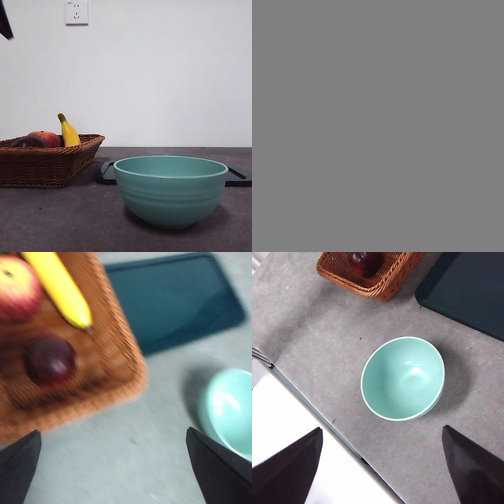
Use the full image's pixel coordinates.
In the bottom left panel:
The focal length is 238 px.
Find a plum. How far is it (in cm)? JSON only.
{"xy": [51, 361], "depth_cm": 25.6}
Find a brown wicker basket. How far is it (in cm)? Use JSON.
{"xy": [126, 378], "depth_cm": 29.8}
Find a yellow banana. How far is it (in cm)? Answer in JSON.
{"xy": [58, 286], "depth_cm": 30.2}
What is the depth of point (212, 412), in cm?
32.3
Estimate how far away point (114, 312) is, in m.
0.301
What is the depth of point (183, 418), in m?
0.359
